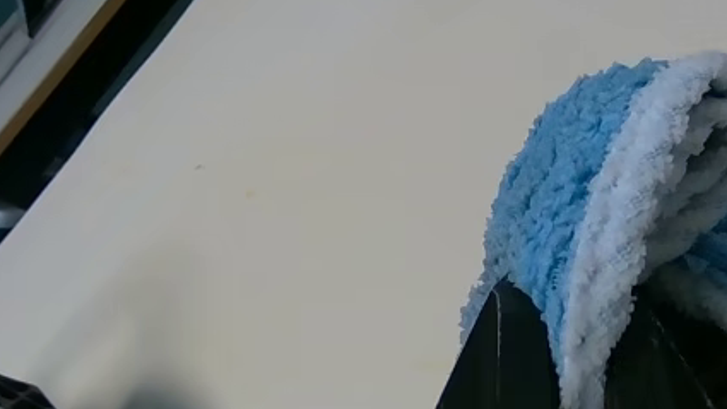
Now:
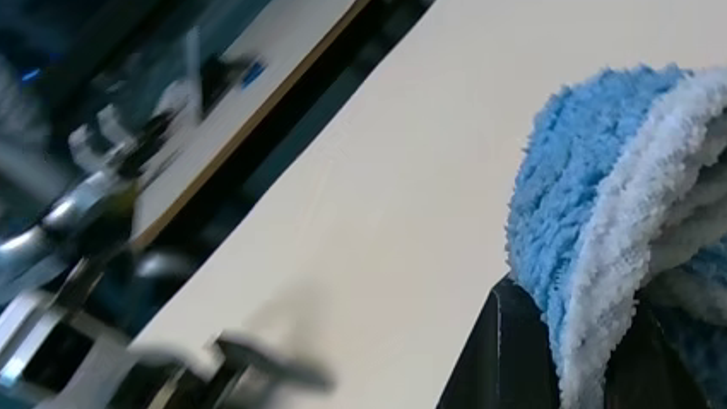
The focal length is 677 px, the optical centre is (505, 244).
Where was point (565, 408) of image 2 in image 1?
on the gripper
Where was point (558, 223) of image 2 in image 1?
moved
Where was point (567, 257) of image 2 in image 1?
moved
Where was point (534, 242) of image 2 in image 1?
moved
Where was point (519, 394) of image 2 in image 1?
on the gripper
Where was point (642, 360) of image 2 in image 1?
on the gripper
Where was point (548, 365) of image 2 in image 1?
on the gripper
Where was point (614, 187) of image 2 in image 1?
moved
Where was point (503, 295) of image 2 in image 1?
on the gripper
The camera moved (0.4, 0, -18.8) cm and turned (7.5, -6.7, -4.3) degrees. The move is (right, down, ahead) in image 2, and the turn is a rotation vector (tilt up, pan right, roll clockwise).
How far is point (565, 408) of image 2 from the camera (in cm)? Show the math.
Match in image 1: it moves with the camera, so can't triangulate
Depth by eye ≈ 8.9 cm
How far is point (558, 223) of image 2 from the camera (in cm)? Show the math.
Match in image 1: it moved, so can't triangulate
Depth by eye ≈ 10.7 cm
